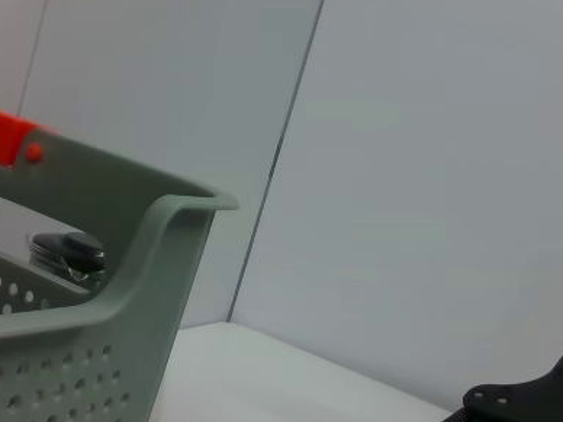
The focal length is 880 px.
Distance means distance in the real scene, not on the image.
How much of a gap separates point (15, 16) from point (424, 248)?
1.545ft

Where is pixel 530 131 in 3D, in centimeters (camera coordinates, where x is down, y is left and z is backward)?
(-7.4, -23.0, -83.3)

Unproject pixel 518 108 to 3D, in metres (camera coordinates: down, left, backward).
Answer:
(-0.096, -0.220, -0.837)

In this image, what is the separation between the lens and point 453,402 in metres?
0.857

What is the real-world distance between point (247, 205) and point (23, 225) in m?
0.323

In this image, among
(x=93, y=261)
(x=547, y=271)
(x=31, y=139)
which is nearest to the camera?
(x=31, y=139)

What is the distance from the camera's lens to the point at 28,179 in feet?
1.309

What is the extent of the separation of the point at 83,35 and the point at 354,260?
0.396 m

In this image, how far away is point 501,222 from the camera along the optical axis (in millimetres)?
842

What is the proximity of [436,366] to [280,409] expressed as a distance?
21.7 cm

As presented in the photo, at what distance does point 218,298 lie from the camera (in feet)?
2.971

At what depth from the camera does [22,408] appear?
253mm

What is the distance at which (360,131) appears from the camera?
0.890m

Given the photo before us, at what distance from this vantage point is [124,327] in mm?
289

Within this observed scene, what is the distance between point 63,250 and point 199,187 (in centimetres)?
19.4

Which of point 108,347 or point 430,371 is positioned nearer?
point 108,347

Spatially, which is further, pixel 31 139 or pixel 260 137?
pixel 260 137

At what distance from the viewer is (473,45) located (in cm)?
85.2

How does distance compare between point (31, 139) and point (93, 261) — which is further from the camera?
point (93, 261)

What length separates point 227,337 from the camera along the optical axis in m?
0.870

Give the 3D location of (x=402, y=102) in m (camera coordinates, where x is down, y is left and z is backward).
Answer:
(-0.107, -0.119, -0.875)

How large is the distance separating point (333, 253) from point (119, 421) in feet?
1.977

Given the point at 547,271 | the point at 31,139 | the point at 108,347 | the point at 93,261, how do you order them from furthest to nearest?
the point at 547,271 > the point at 93,261 > the point at 31,139 > the point at 108,347
